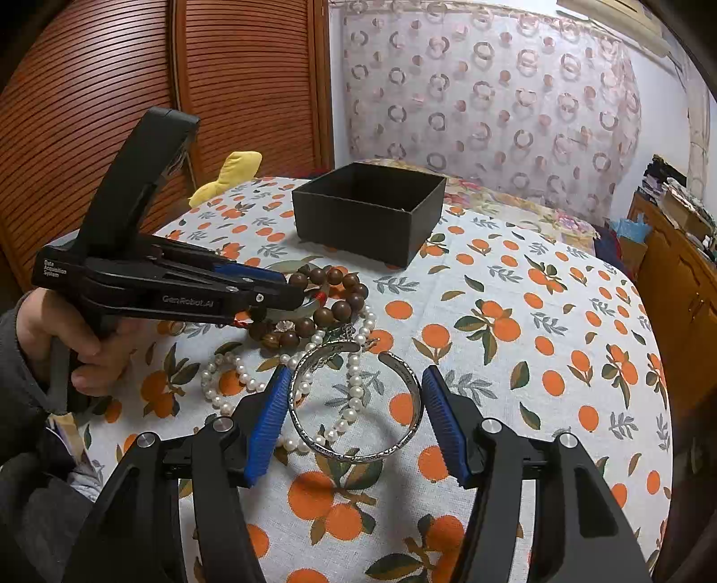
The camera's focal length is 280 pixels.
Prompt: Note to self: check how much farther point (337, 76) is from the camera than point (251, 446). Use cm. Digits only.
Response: 161.2

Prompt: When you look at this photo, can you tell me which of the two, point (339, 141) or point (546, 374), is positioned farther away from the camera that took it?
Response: point (339, 141)

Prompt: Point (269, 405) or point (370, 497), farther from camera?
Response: point (370, 497)

